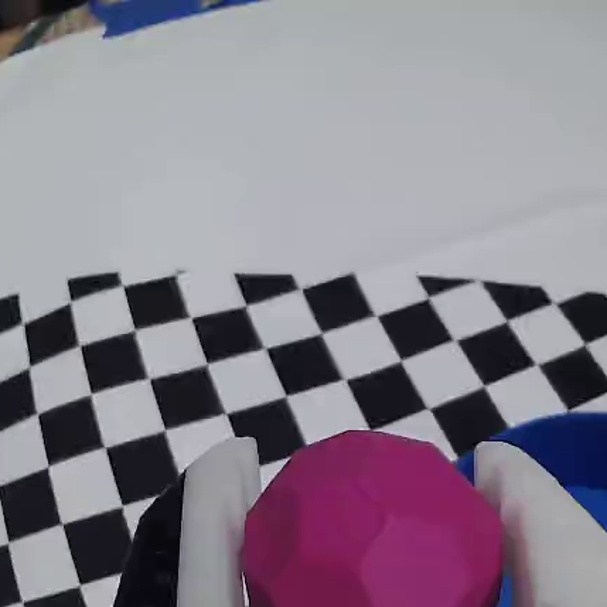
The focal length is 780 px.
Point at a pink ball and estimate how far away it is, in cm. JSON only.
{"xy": [371, 558], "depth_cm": 8.2}
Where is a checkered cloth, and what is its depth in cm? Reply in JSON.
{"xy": [54, 406], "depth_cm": 22.5}
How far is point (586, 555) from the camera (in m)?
0.08
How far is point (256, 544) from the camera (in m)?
0.09
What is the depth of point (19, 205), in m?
0.28
